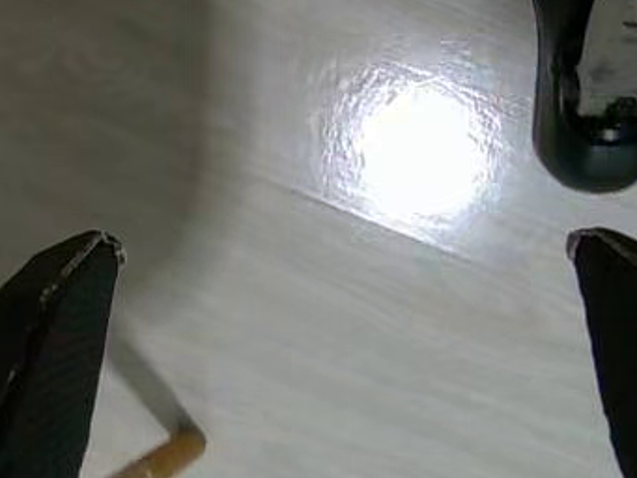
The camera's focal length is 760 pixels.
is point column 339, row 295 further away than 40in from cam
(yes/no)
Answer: no
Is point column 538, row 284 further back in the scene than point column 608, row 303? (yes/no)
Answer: yes
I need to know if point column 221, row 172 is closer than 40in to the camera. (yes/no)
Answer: yes
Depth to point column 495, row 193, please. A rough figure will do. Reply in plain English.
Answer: About 19in.
